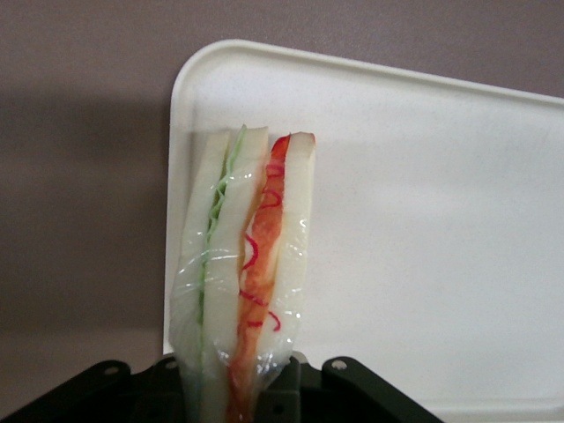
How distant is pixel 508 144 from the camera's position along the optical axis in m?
0.22

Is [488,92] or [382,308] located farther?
[382,308]

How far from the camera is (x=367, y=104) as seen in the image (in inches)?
7.76

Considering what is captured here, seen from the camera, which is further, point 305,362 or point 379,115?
point 379,115

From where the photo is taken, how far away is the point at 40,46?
169 mm

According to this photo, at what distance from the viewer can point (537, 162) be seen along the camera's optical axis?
224mm

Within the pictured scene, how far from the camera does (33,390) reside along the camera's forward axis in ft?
0.77

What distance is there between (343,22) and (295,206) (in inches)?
4.63

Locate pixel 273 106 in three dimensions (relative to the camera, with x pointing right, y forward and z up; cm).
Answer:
(-0.6, 19.0, 6.1)

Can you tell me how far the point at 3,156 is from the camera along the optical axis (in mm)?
183

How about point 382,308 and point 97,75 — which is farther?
point 382,308

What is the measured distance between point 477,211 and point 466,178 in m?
0.03

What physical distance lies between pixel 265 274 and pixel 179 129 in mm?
111

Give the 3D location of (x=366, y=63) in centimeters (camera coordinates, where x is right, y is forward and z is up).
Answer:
(4.5, 18.7, 8.4)

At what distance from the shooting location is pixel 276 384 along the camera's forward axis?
4.17 inches

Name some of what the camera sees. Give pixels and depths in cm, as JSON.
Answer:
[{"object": "sandwich", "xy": [246, 281], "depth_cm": 11.2}, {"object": "cream tray", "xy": [423, 221], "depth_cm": 22.7}]

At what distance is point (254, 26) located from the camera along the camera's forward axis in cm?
17.8
